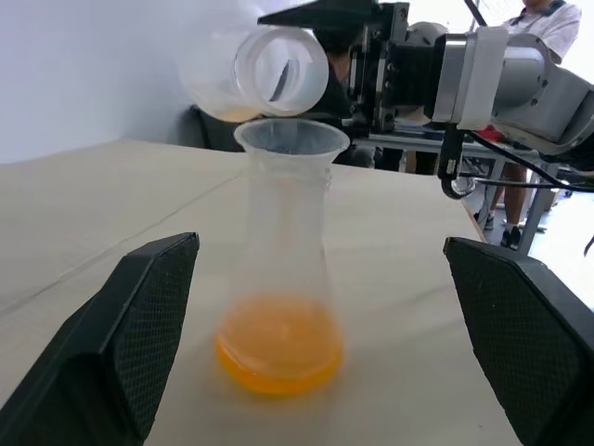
- front-most of point (500, 395), point (252, 358): Point (500, 395)
- point (529, 273) depth (from camera): 7.1 centimeters
- less depth (point (587, 119) vs point (565, 334)): Point (565, 334)
- est. distance point (565, 334) to point (500, 395): 2.3 centimeters
- point (127, 393) depth from viewpoint: 6.1 centimeters
- lens-to-point (137, 401) distance: 6.4 centimeters
